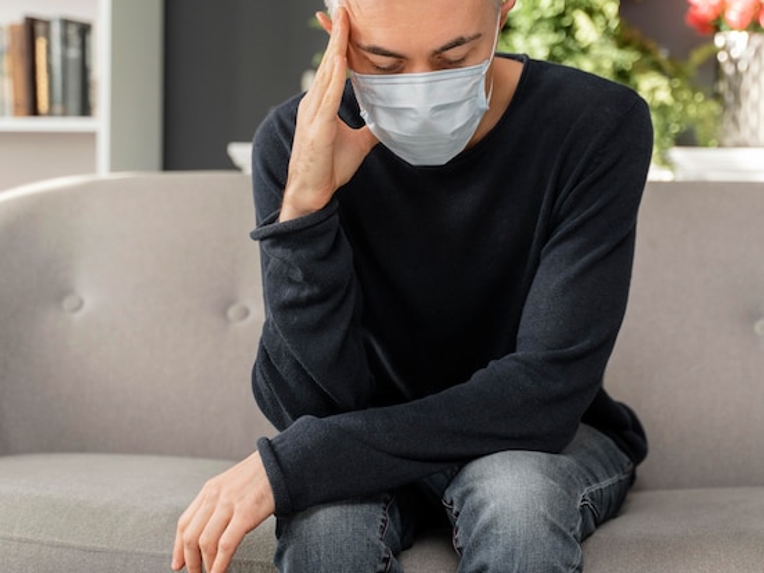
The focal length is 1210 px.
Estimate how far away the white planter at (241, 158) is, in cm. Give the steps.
Opposite edges: (245, 142), (245, 174)
Physical size ≈ 8.5 cm
Apparent size = 174 - 142 = 32 px
Depth = focal length × physical size / apparent size = 1210 × 8.5 / 32 = 321.4 cm
